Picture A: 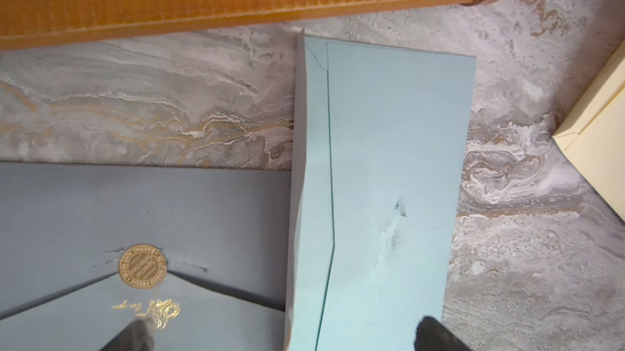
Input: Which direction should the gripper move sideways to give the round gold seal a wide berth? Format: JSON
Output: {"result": "right"}
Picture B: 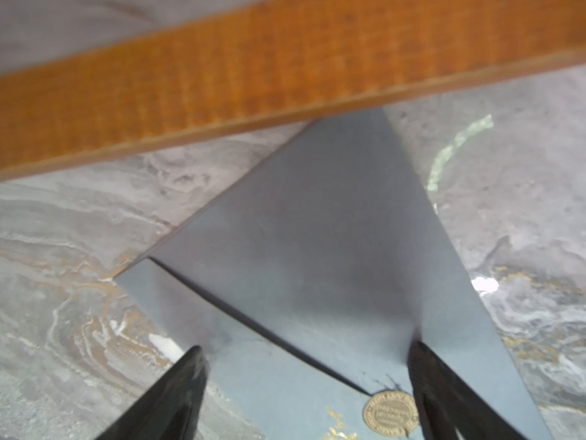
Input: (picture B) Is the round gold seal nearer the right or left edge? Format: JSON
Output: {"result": "right"}
